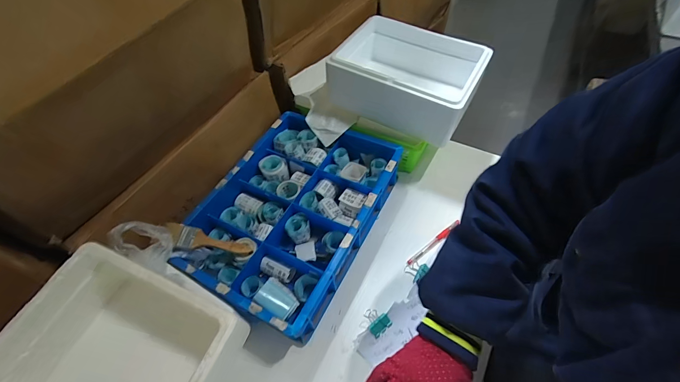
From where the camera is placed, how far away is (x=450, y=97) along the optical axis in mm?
761

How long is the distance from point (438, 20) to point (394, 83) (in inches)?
46.96

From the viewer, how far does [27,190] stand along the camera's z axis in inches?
14.25

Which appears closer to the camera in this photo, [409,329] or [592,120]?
[592,120]

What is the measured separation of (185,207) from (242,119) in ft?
0.757

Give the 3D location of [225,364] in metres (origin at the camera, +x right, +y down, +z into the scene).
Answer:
(-0.198, 0.299, 0.542)

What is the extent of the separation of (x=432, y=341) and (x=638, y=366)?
0.210 m

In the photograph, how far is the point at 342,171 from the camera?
2.313 ft

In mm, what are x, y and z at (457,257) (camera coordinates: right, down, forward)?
(139, 79, 372)

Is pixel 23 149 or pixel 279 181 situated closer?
pixel 23 149

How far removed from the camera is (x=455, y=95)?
0.749 meters

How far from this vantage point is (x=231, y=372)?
0.539 meters

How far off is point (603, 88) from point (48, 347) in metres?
0.673

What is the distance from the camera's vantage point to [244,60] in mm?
685

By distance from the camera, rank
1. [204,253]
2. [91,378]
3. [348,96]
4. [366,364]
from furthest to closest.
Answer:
[348,96]
[204,253]
[366,364]
[91,378]

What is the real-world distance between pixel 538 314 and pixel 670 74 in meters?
0.312

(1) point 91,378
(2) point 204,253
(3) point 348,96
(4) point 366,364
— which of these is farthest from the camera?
(3) point 348,96

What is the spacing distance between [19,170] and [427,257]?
2.025 ft

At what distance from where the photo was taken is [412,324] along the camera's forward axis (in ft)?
1.854

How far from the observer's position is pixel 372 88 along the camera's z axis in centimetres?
69.5

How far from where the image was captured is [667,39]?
953mm

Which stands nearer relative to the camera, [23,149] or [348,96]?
[23,149]

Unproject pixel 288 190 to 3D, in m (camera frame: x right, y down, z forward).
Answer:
(-0.115, -0.001, 0.697)
